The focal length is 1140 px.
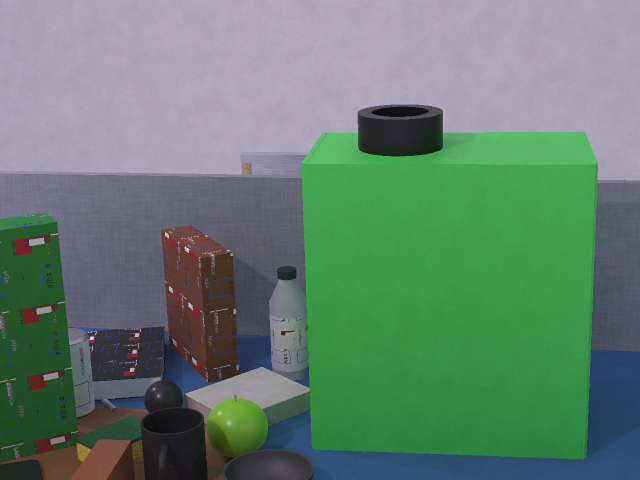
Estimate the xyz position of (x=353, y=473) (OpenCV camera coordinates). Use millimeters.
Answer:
(44, 305, 1493)

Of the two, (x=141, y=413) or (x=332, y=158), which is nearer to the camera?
(x=332, y=158)

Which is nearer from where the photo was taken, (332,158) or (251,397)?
(332,158)

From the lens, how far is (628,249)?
186.9 centimetres

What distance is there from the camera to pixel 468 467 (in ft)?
4.92

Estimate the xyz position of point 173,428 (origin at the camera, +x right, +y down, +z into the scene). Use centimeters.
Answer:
(-19.3, 24.9, 151.0)

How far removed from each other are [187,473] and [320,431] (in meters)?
0.20

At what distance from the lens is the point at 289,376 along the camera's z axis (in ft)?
5.86

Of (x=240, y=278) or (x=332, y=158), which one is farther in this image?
(x=240, y=278)

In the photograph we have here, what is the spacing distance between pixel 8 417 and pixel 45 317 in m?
0.15

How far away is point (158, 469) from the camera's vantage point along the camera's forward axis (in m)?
1.40

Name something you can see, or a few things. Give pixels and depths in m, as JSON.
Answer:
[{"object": "box", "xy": [257, 388], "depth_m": 1.688}]

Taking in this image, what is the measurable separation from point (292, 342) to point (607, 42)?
314.2cm

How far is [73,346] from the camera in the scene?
5.390ft

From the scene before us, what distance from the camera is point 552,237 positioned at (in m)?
1.43

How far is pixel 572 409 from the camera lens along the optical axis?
4.898 ft

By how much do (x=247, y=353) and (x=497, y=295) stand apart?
57.2 cm

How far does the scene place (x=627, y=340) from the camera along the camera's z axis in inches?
75.31
